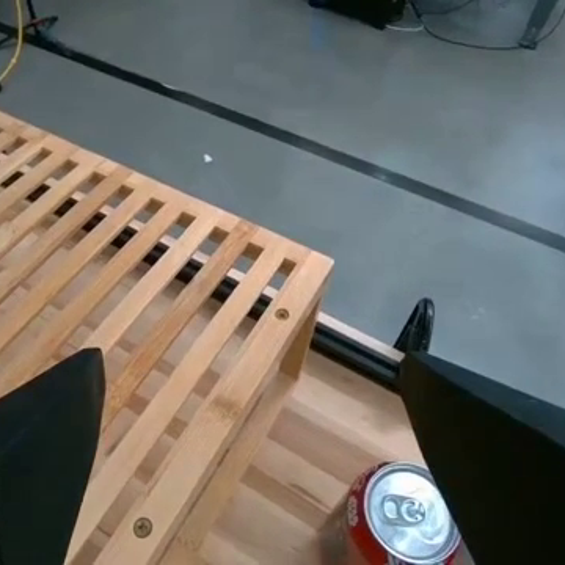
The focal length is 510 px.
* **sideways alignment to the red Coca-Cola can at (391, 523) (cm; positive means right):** 8.5
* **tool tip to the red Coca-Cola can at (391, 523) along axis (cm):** 12.1
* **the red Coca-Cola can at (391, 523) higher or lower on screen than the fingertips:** lower
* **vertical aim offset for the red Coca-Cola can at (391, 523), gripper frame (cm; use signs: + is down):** 16.9
